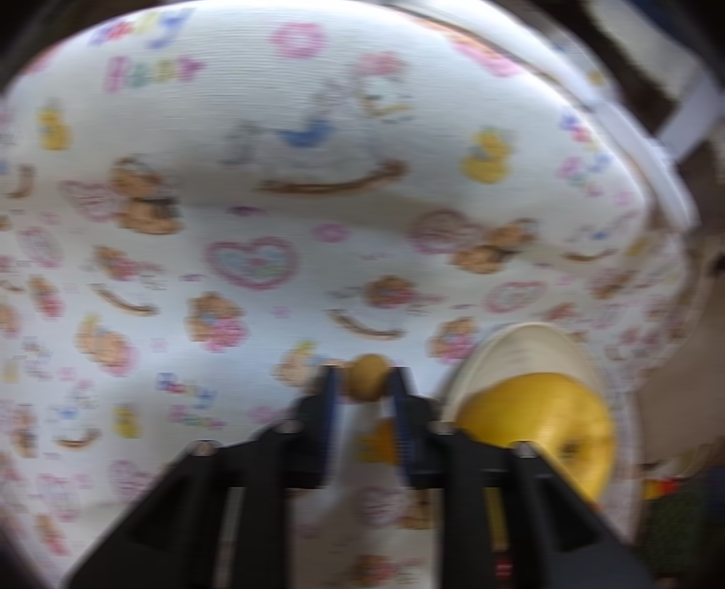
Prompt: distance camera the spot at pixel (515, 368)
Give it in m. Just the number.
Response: 0.166

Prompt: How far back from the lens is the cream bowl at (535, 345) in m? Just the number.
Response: 0.169

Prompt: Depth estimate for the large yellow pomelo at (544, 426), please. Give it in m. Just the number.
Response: 0.082

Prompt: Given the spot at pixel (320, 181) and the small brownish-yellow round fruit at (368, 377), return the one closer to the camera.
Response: spot at pixel (320, 181)

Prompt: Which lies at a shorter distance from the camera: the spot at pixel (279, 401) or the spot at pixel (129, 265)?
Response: spot at pixel (129, 265)

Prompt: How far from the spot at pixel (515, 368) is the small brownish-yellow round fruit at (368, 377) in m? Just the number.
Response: 0.112

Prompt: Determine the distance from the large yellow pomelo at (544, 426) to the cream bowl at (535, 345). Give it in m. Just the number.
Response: 0.103

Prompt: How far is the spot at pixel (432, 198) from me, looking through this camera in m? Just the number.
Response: 0.078

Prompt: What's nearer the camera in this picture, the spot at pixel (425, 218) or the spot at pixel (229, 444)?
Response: spot at pixel (425, 218)

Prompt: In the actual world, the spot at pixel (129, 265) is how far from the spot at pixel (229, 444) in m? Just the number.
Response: 0.096

